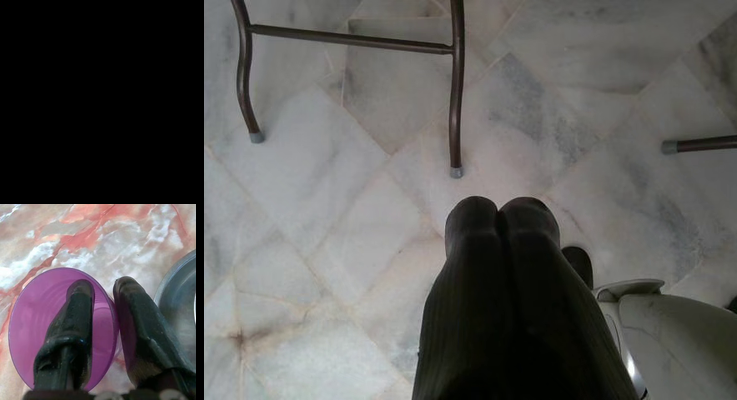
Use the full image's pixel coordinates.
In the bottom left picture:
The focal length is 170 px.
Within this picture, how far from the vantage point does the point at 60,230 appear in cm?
27.2

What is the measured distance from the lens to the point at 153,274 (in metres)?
0.197

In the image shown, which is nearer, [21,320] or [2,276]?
[21,320]

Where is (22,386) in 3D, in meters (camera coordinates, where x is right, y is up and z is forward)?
(-0.074, -0.084, 0.165)

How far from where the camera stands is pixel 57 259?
241mm

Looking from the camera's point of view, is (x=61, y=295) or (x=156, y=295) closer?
(x=61, y=295)

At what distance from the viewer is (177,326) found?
0.157 m

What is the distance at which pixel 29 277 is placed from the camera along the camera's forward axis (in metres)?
0.235

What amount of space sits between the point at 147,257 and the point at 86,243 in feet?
0.303

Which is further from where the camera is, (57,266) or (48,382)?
(57,266)

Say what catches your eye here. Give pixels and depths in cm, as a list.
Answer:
- steel plate [172,302]: 16.4 cm
- purple cup [36,326]: 12.4 cm

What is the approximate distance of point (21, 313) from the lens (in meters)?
0.122

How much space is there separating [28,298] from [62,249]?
145mm

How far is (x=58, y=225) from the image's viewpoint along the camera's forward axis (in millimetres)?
279

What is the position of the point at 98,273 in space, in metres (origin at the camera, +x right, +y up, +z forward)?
(0.001, 0.036, 0.213)

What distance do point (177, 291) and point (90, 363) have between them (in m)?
0.132

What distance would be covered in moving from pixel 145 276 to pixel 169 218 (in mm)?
111

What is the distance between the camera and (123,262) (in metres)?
0.214
